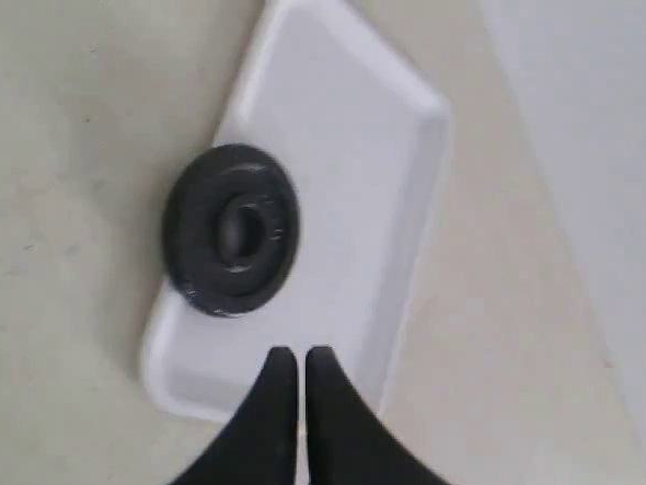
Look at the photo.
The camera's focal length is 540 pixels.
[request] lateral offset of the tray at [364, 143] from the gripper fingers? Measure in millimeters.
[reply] Right 45 mm.
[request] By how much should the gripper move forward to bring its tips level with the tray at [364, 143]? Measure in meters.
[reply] Roughly 0.286 m.
